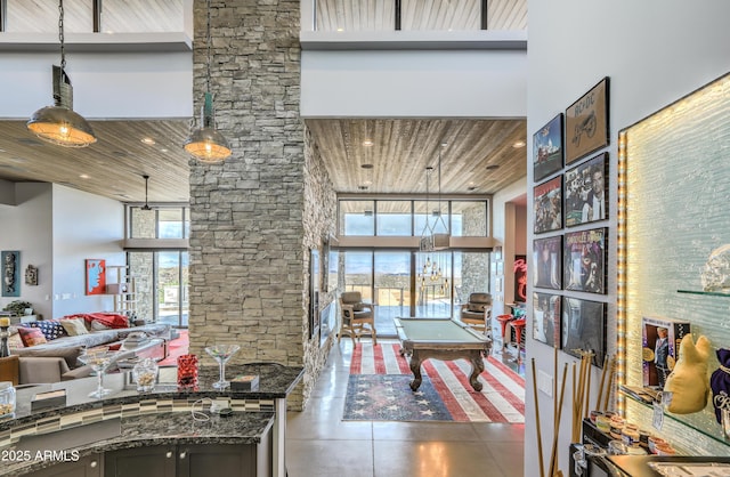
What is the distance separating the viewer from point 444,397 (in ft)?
16.4

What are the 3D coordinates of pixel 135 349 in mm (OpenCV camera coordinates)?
(-3647, 1765, 5516)

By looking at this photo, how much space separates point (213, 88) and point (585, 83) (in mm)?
4108

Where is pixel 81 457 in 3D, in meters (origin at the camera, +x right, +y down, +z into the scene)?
(-1.54, 1.18, 1.88)

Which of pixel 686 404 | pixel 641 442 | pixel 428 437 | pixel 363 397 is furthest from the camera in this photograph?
pixel 363 397

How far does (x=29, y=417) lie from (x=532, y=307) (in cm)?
314

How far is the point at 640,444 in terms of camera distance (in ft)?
4.66

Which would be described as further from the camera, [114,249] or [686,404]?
[114,249]

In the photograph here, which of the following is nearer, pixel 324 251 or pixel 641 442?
pixel 641 442

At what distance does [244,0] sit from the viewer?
14.4 ft

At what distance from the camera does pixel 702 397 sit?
3.91ft

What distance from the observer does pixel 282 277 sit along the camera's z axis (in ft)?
14.3

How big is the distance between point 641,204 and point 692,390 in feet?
2.77

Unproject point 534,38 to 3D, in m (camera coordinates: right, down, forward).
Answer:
(1.28, -1.51, 2.63)

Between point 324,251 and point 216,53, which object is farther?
point 324,251

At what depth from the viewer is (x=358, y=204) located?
966 cm

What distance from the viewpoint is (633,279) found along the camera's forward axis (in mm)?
1682

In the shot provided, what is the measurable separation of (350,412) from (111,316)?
6.80 m

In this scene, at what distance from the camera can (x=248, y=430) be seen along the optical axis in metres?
2.05

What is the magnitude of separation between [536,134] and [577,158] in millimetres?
593

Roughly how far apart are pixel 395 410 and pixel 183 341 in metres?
6.58

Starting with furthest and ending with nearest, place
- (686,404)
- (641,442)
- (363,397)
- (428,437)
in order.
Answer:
(363,397)
(428,437)
(641,442)
(686,404)

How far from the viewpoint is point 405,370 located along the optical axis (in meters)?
6.22
